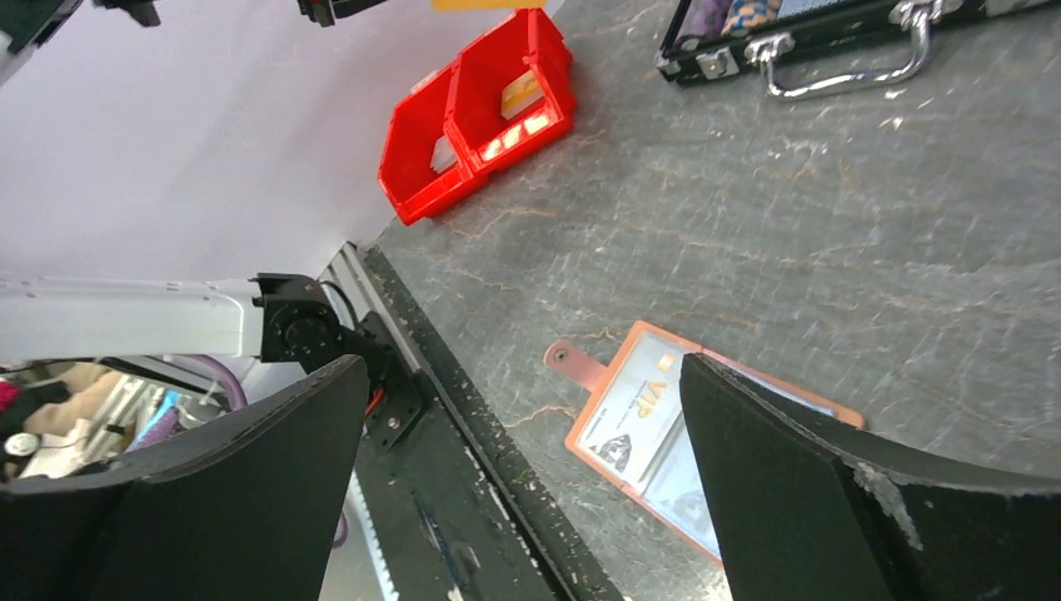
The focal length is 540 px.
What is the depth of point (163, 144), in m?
0.654
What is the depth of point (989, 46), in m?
0.321
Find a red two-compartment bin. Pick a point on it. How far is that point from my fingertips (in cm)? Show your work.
Where the fingertips would meet: at (523, 364), depth ~ 14.9 cm
Red two-compartment bin: at (482, 113), depth ~ 63.3 cm
Forward = object depth - fingertip depth = 63.3 - 14.9 = 48.4 cm
Right of the fingertips ~ -5.2 cm
Down from the fingertips ~ -23.9 cm
Straight-line distance = sqrt(forward**2 + right**2 + down**2) = sqrt(48.4**2 + (-5.2)**2 + (-23.9)**2) = 54.2 cm
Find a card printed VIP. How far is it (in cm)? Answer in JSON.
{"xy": [641, 406], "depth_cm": 35.0}
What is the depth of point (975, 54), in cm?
32.4
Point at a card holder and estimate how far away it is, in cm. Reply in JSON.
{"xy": [588, 377], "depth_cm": 39.6}
